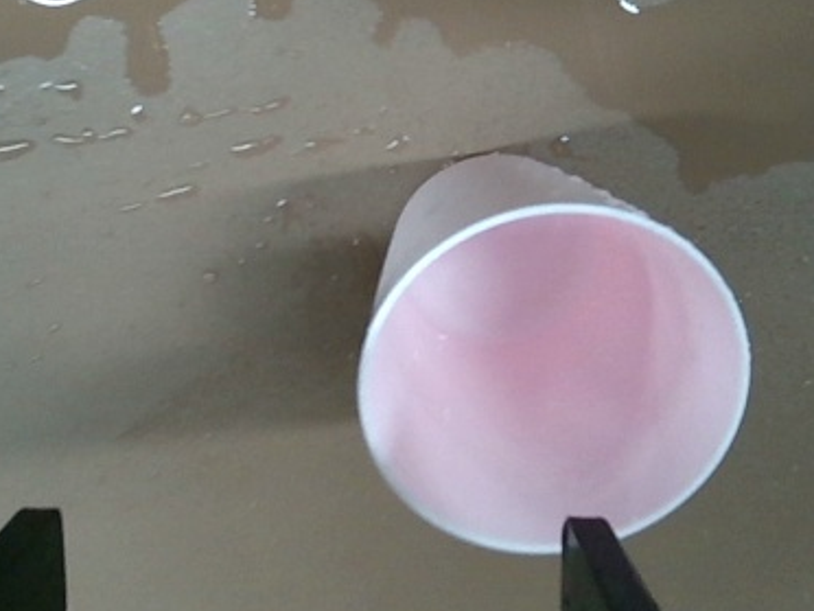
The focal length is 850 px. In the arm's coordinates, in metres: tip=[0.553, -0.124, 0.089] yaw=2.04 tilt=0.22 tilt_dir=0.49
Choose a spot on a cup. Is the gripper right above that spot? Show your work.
Cup: at (602, 406)
Where the gripper would land: (331, 352)
Error right in the image ≈ 0.068 m
Error up in the image ≈ 0.007 m (measured parallel to the ground, though from here the point appears below the landing spot)
Image right, in the arm's axes = (cos(yaw), sin(yaw)) = (cos(2.04), sin(2.04)) = (-0.452, 0.892)
Image up, in the arm's axes = (-sin(yaw), cos(yaw)) = (-0.892, -0.452)
Move = error right × image right + error up × image up = 0.068 × (-0.452, 0.892) + 0.007 × (-0.892, -0.452) = (-0.037, 0.057) m
Target = tip + move = (0.553, -0.124) + (-0.037, 0.057) = (0.516, -0.067) m
Distance to move = √((-0.037)² + 0.057²) = 0.068 m
Lined up (within 0.02 m)? 0.068 ≥ 0.02, so no
